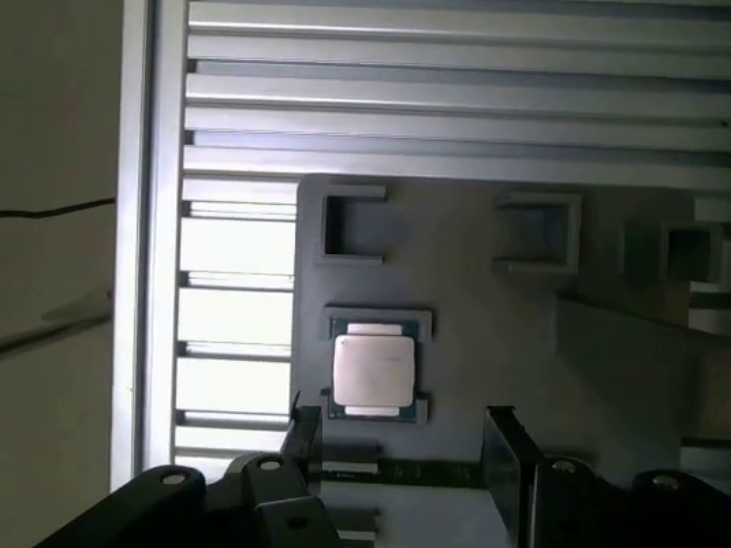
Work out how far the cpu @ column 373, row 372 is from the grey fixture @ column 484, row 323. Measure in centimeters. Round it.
7
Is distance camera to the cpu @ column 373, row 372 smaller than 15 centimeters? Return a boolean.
false
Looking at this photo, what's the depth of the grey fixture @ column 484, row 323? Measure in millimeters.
297
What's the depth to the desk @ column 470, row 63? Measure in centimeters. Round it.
30
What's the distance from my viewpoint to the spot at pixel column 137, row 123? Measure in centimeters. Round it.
30
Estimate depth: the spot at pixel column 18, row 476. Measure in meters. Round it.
1.17
